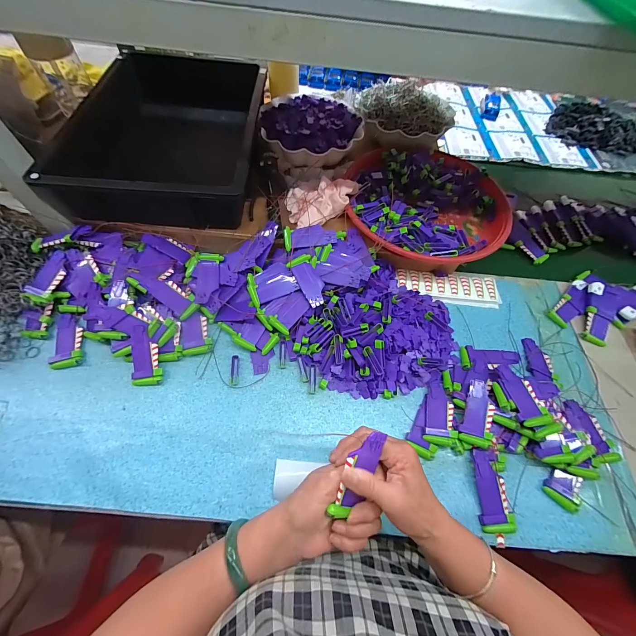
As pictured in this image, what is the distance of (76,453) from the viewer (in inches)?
15.23

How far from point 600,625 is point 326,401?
89.3 centimetres

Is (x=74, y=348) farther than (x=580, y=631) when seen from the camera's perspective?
Yes

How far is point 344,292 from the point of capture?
0.497 m

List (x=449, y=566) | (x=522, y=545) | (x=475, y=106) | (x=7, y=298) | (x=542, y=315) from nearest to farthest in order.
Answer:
(x=449, y=566), (x=522, y=545), (x=7, y=298), (x=542, y=315), (x=475, y=106)

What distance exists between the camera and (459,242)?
1.702 ft

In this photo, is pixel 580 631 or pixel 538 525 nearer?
pixel 580 631

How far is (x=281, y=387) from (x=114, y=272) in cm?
33.0

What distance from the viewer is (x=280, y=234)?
19.76 inches

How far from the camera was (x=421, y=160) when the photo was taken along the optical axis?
0.577 meters

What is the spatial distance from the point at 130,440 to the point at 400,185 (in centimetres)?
63.0

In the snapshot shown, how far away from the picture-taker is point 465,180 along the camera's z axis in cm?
58.7

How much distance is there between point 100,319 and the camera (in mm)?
432

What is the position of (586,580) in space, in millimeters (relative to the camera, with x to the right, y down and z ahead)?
(641, 626, 686)

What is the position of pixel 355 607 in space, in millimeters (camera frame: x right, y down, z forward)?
(29, 226, 225)

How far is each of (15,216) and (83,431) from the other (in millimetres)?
397

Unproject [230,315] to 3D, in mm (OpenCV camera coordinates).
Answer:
(-143, -4, 472)

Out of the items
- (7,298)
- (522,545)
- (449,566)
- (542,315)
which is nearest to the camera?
(449,566)

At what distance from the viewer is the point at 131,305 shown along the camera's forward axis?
44.1 cm

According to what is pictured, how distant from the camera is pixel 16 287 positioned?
0.450m

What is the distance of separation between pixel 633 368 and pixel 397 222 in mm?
486

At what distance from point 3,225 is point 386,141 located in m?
0.711

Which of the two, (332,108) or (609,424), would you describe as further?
(332,108)
